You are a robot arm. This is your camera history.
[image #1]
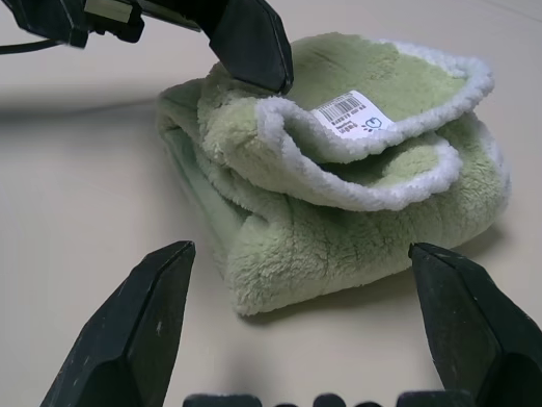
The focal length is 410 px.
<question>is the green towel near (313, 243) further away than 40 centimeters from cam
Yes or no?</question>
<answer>No.</answer>
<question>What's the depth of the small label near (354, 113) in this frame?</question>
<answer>17.5 centimeters.</answer>
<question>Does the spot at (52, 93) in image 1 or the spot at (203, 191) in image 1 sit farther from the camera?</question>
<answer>The spot at (52, 93) in image 1.</answer>
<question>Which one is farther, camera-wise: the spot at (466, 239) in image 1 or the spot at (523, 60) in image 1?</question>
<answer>The spot at (523, 60) in image 1.</answer>
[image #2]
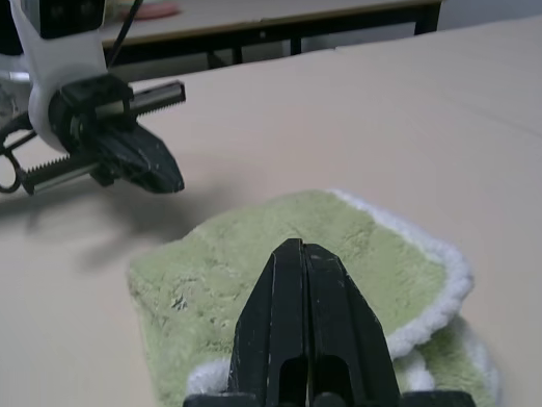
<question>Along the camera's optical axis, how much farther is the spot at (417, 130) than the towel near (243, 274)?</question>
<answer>25.9 centimeters.</answer>
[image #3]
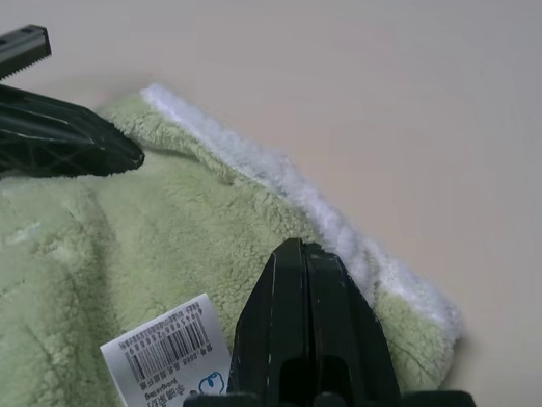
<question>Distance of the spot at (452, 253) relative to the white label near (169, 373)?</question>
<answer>10.8 centimeters.</answer>
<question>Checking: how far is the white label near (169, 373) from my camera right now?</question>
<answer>9.0 centimeters.</answer>
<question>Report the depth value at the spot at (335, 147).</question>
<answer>20.4 centimeters.</answer>
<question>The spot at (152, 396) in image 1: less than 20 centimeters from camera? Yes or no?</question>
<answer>Yes.</answer>
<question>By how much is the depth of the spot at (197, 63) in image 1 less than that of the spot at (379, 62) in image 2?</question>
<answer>30.9 centimeters.</answer>
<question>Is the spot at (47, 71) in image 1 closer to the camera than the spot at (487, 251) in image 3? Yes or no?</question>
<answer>No.</answer>
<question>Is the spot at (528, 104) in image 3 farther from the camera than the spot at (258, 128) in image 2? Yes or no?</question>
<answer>No.</answer>
